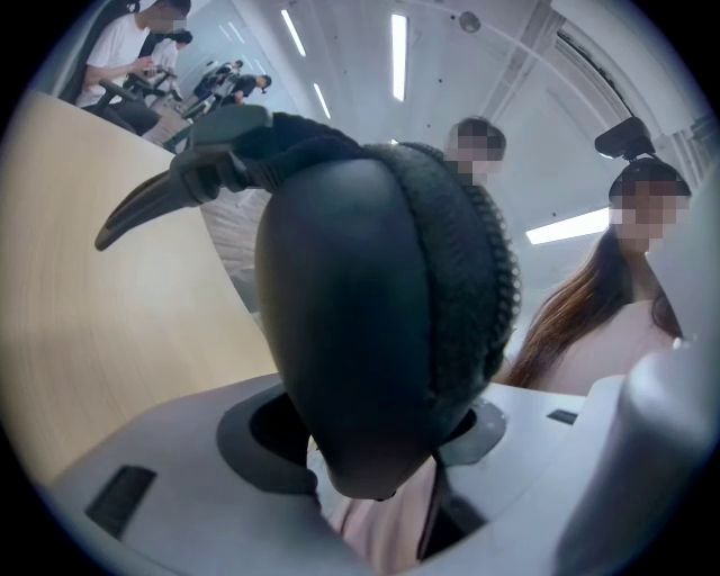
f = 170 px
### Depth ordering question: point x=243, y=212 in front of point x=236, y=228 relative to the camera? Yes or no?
No.

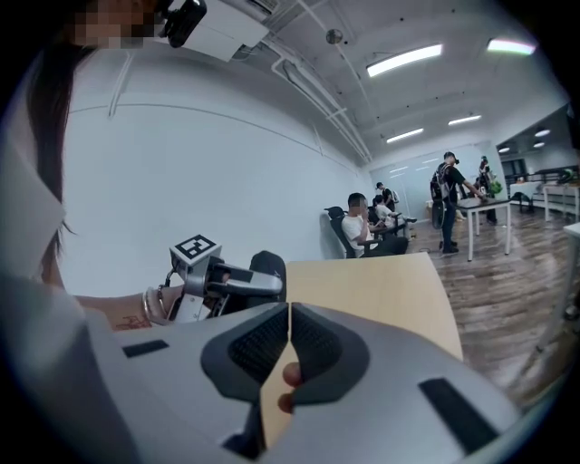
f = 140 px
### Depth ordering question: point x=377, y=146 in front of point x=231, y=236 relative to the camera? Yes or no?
No.

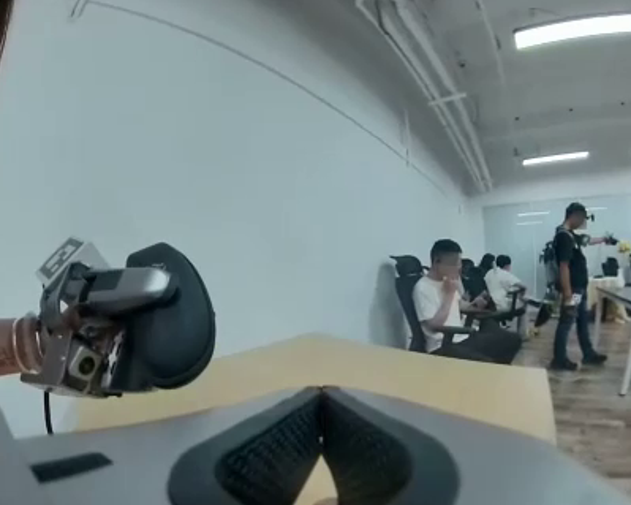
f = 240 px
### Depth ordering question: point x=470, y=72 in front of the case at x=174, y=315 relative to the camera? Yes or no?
No.

